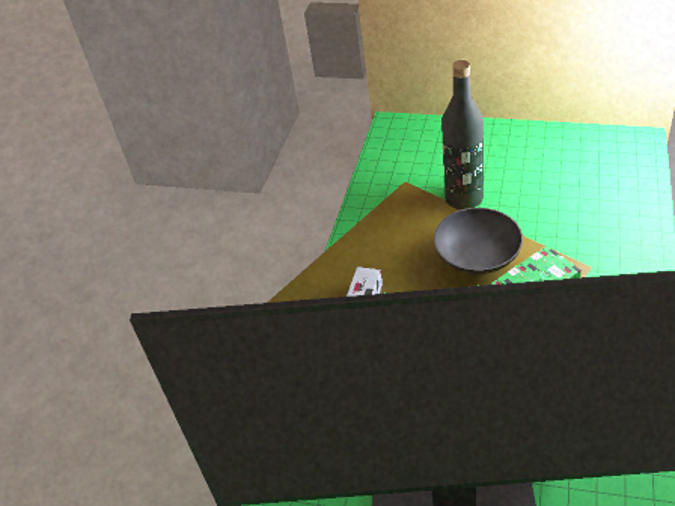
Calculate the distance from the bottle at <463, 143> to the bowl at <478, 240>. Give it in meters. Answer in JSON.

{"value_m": 0.18}

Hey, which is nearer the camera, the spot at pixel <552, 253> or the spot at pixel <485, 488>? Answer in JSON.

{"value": "spot at pixel <485, 488>"}

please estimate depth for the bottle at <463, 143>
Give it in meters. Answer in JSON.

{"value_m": 1.36}

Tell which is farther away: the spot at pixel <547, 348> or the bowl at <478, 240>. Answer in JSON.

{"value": "bowl at <478, 240>"}

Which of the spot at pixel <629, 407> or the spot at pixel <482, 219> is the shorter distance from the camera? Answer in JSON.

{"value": "spot at pixel <629, 407>"}

